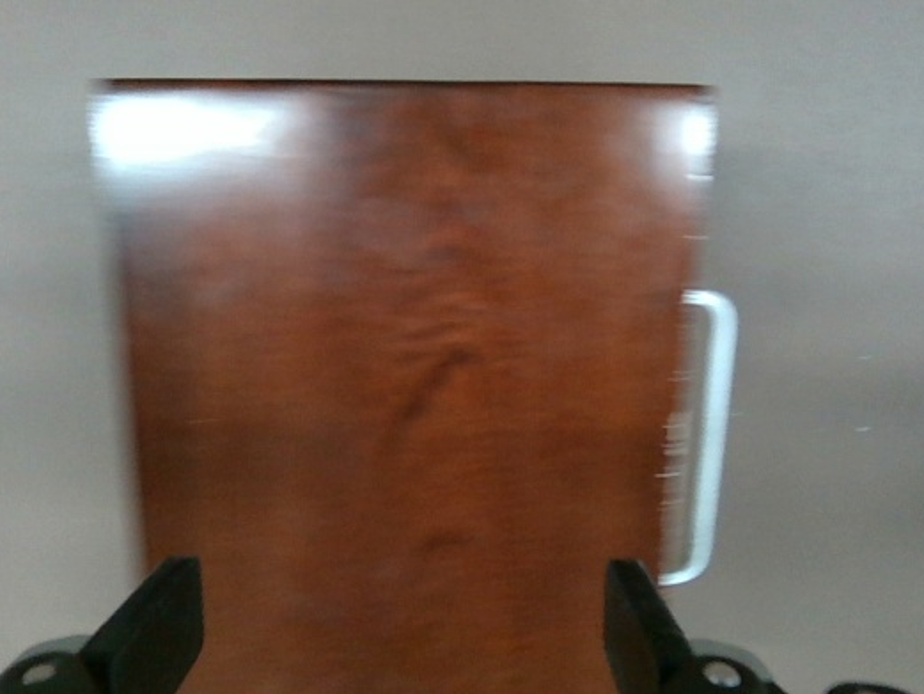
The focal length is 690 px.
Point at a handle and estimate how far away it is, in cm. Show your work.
Pixel: (706, 467)
Edge pixels: (688, 581), (712, 291)
Apparent span = sqrt((712 - 688)^2 + (581 - 291)^2) = 291 px
Physical span: about 23.3 cm
Distance from the camera = focal length * physical span / apparent span = 690 * 23.3 / 291 = 55.2 cm
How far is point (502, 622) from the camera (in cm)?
33.5
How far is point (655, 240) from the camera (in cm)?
29.3
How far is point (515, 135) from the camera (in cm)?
28.7
